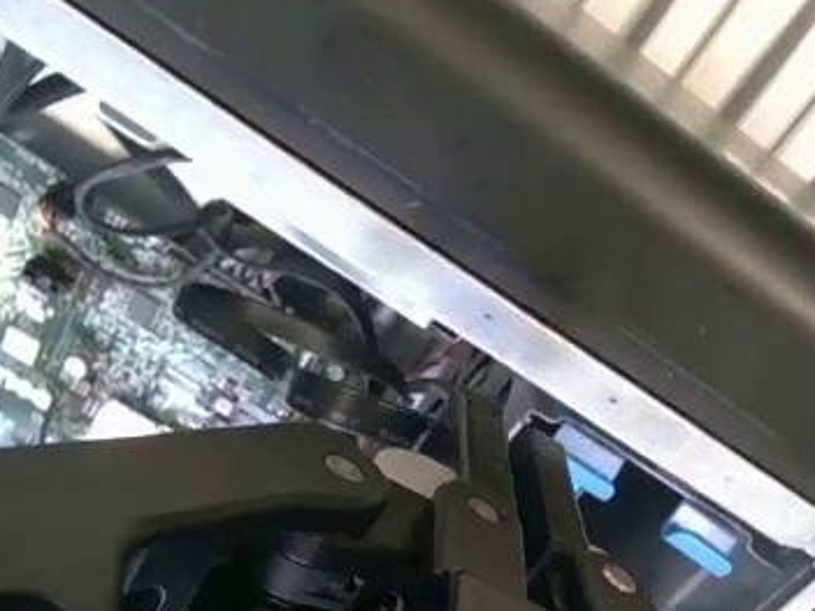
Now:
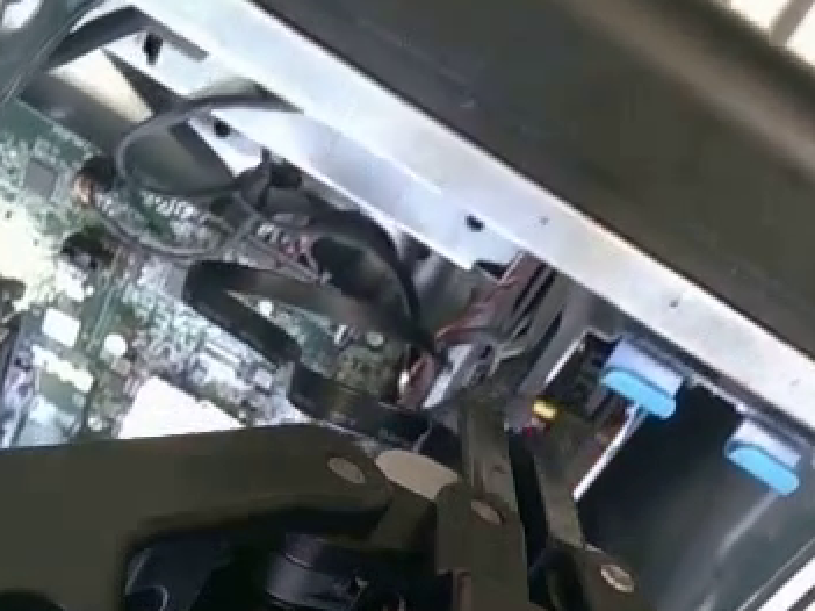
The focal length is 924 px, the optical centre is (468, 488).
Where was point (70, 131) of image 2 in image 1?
[35, 155]
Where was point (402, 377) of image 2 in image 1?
hidden
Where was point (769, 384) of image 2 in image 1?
[704, 478]
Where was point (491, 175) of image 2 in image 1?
[437, 270]
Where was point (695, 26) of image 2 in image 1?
[639, 140]
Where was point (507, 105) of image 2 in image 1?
[453, 207]
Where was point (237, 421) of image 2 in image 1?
hidden
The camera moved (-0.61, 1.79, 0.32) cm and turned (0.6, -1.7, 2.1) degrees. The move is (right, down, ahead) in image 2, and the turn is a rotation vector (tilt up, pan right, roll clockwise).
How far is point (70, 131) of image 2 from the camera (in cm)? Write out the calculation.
In image 1: (35, 155)
Lens distortion: small
Corrected for the turn = (35, 155) rotated by (-0.6, 1.7, -2.1) degrees = (58, 186)
Disparity in y = 186 − 131 = 55 px
Pixels from centre = 186 − 488 = -302 px
Depth = (focal length × move down − pixels from centre × move ahead) ÷ disparity = (924 × 1.79 − (-302) × 0.32) ÷ 55 = (1653.96 − (-96.64)) ÷ 55 = 1750.6 ÷ 55 = 31.8 cm
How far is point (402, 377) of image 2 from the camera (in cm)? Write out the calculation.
In image 1: hidden, so can't triangulate
Depth by eye ≈ 34.9 cm
